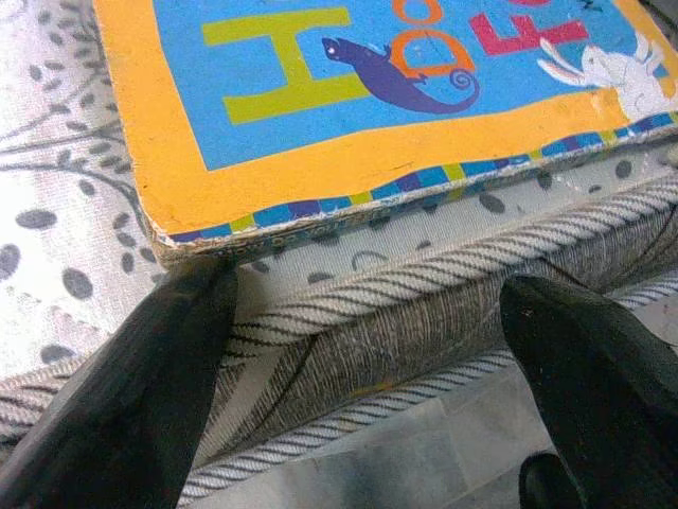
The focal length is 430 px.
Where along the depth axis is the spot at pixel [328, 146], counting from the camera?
approximately 108 millimeters
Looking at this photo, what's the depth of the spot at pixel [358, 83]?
approximately 117 millimeters
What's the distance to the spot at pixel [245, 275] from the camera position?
approximately 101 millimeters
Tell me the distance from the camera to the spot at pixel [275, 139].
approximately 106 millimeters
